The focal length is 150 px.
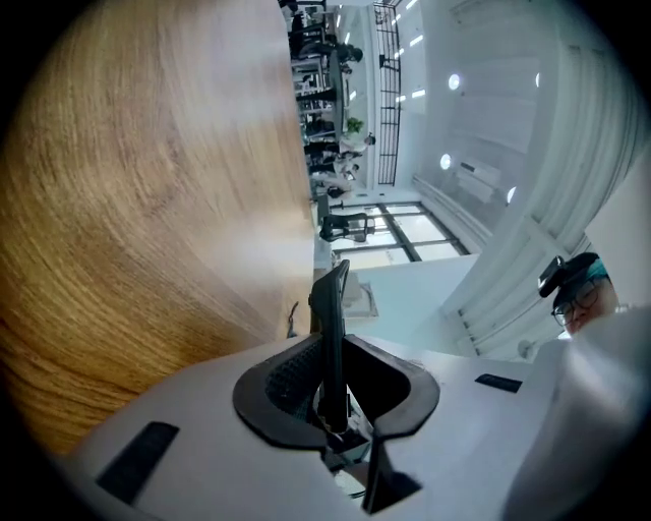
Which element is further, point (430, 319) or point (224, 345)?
point (430, 319)

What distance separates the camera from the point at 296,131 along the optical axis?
48.5cm

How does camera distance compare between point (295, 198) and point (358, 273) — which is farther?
point (358, 273)

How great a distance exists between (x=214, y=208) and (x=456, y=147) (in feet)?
22.404

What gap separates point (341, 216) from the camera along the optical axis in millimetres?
2150

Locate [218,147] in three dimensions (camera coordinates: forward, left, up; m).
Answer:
(0.101, 0.099, 0.098)

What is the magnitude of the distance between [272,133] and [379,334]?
8.604 ft

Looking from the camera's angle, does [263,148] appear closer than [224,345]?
No

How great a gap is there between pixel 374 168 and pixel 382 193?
1.140 metres

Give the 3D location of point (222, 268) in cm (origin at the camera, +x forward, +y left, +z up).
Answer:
(11.3, 9.0, -0.9)

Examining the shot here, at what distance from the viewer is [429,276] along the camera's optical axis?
2867 mm

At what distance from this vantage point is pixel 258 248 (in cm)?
18.2

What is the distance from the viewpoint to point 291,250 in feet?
1.090

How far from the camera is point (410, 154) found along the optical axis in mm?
5271

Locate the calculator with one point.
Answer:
(331,315)

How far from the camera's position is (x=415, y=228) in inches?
179.96

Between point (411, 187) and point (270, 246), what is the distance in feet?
25.429

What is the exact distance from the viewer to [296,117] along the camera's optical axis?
0.496m
